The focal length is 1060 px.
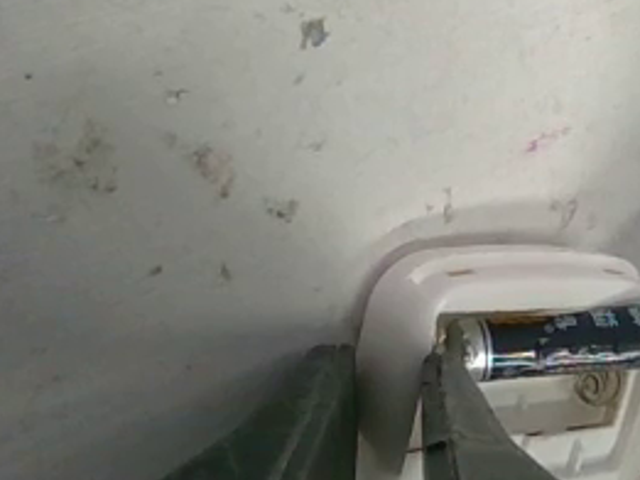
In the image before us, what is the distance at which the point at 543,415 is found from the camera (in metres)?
0.18

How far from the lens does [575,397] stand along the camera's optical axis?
0.18m

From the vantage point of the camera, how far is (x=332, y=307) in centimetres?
14.8

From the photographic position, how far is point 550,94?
166 mm

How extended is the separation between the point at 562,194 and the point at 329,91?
0.06m

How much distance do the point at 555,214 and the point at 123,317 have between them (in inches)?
3.30

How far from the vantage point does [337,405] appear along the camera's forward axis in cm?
12.8

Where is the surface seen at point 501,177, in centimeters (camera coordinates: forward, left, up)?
(16.5, -2.9, 1.0)

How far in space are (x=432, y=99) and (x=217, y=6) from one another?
40 millimetres

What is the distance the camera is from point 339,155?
13.9cm

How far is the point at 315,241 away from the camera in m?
0.14

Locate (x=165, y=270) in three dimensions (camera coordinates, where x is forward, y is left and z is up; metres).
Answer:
(0.126, 0.018, -0.004)

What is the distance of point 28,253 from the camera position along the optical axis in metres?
0.11

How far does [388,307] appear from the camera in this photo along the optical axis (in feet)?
0.49

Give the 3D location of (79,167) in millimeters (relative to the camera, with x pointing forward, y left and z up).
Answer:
(114, 25, 8)

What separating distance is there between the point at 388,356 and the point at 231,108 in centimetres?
4.5
